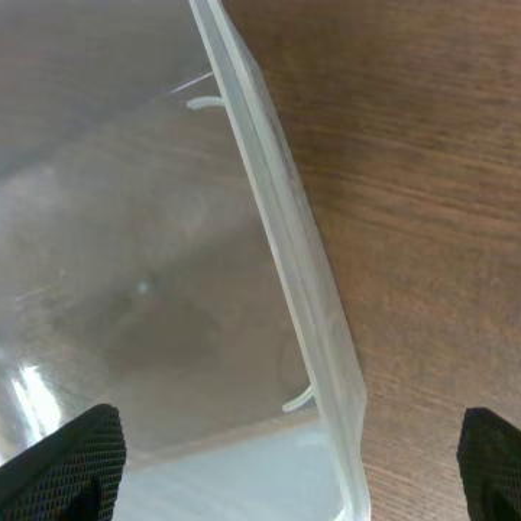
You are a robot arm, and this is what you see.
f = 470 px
The lateral shift required before the jaws line up with the container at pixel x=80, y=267 is 4 inches left.
The remaining forward travel before the fingers are even with the container is 6 inches.
